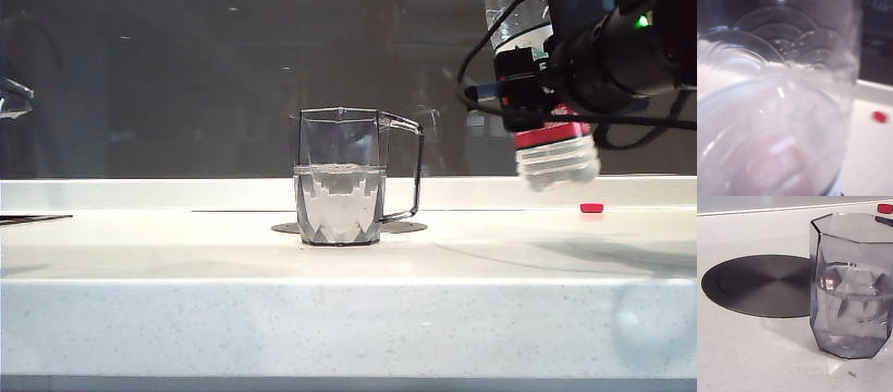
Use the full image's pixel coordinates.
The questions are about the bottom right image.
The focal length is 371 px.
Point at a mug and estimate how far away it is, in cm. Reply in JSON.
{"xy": [865, 284], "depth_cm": 27.1}
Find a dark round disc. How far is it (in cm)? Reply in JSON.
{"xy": [759, 284], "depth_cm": 41.4}
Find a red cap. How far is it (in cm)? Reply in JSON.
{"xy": [885, 207], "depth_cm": 78.3}
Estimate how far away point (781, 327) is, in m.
0.343
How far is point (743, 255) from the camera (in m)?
0.494
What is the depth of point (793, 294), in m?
0.403
